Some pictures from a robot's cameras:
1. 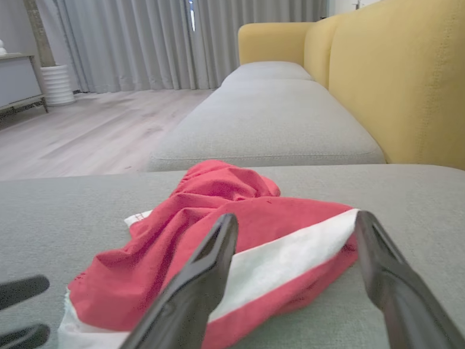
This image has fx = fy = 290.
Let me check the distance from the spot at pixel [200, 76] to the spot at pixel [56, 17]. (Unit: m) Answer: 1.62
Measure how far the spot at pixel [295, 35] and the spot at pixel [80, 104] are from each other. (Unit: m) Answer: 2.19
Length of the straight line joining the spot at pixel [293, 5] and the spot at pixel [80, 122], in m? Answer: 2.48
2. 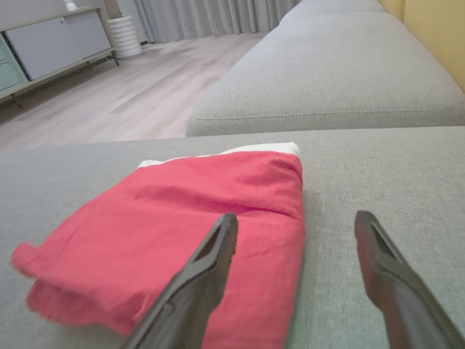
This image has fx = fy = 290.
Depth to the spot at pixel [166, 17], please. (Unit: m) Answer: 3.72
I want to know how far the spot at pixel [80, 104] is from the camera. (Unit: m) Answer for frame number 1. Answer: 3.25
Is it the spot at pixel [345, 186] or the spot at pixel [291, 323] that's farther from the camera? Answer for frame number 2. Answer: spot at pixel [345, 186]
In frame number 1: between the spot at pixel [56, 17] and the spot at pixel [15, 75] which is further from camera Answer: spot at pixel [56, 17]
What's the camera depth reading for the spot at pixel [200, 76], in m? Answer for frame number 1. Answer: 3.74
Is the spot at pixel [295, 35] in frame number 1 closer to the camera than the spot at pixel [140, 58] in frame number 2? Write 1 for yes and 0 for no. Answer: 1
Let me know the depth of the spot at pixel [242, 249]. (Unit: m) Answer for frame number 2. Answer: 0.17
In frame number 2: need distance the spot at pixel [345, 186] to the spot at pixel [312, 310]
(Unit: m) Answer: 0.12
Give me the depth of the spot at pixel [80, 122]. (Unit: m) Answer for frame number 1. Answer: 2.54
